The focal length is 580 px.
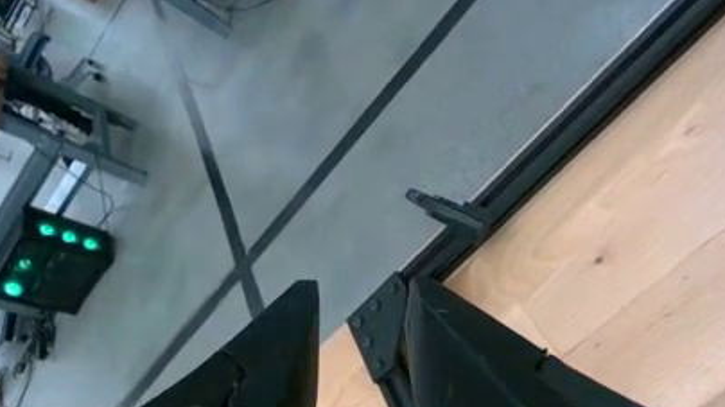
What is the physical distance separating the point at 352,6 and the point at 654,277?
6.921 feet

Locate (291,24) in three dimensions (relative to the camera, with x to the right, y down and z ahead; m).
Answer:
(-0.322, -0.800, 2.577)

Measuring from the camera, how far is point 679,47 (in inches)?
15.03

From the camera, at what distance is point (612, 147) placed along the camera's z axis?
0.393 meters

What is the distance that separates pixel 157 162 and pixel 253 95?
85.5 cm

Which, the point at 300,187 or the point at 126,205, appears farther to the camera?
the point at 126,205

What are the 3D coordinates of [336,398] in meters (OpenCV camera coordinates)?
(-0.023, 0.161, 0.475)

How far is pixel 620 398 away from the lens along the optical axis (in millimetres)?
65

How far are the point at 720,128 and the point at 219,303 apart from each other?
206.8 centimetres

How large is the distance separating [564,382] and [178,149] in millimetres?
3081

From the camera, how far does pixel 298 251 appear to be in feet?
6.542

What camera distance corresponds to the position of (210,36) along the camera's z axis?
316.1 centimetres

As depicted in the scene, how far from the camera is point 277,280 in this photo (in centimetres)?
202.3

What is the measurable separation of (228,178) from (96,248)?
1.080 meters

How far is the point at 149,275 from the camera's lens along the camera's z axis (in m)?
2.711

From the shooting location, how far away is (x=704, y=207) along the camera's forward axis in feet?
1.128

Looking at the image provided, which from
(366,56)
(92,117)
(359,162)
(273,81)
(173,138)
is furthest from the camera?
(92,117)

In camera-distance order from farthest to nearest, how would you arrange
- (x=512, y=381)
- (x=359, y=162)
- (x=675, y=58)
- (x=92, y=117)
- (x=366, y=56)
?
(x=92, y=117) → (x=366, y=56) → (x=359, y=162) → (x=675, y=58) → (x=512, y=381)

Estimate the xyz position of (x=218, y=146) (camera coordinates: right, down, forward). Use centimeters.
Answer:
(-68.4, -27.0, 268.2)

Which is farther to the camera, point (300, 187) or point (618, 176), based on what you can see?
point (300, 187)

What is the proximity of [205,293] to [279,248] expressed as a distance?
472mm

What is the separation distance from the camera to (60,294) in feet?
10.052

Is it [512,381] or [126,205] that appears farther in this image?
[126,205]
